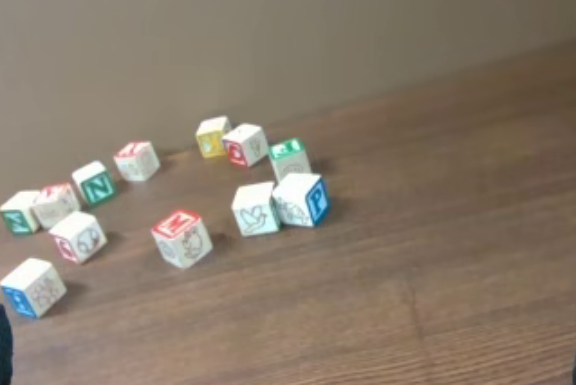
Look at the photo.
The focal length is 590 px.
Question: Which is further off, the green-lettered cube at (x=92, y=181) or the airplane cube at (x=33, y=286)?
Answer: The green-lettered cube is the farther one.

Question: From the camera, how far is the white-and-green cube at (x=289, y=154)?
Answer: Its depth is about 50.1 centimeters.

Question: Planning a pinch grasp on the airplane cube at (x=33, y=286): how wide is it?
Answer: Looks like 4.1 centimeters.

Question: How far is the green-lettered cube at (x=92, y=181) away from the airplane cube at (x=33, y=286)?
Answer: Straight line: 15.7 centimeters.

